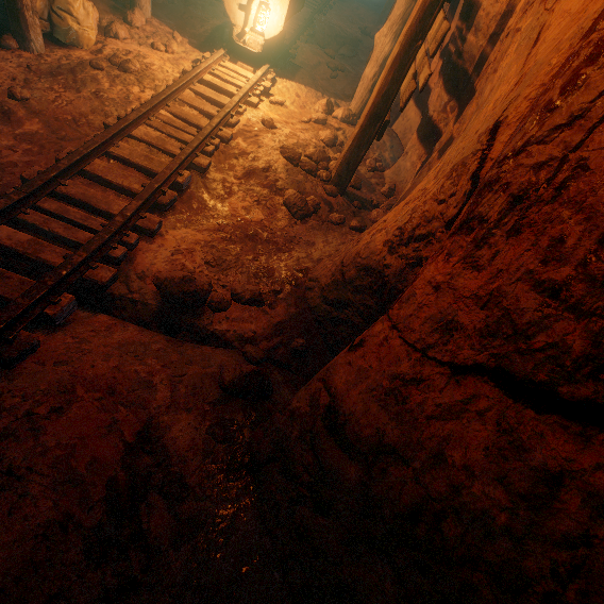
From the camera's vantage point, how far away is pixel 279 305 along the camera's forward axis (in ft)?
9.84

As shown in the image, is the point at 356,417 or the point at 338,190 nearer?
the point at 356,417

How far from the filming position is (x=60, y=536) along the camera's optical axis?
142 centimetres

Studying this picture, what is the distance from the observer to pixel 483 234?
1.38 meters

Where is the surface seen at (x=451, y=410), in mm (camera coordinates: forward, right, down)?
(1237, 534, 390)

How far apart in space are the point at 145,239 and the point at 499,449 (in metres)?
3.03

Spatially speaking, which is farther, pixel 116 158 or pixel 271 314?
pixel 116 158

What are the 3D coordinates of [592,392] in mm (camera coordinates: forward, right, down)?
(909, 757, 237)

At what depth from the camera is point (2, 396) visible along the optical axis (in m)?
1.76

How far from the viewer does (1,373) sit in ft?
6.08

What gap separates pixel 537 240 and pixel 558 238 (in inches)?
2.8

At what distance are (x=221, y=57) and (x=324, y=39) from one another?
14.8ft

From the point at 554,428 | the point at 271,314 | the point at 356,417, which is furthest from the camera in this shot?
the point at 271,314

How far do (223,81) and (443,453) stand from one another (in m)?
6.00

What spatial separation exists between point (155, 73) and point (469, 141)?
4.48m

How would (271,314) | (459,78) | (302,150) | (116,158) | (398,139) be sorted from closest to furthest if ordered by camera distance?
1. (271,314)
2. (116,158)
3. (459,78)
4. (302,150)
5. (398,139)

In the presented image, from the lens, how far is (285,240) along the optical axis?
3.80m

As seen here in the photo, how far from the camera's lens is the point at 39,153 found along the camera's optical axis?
320 cm

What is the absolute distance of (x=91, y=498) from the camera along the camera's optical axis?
156cm

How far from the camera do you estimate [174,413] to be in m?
2.00

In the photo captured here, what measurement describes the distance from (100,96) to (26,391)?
3772 mm

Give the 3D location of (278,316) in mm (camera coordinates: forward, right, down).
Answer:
(2951, -212, 124)

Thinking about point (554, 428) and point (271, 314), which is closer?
point (554, 428)
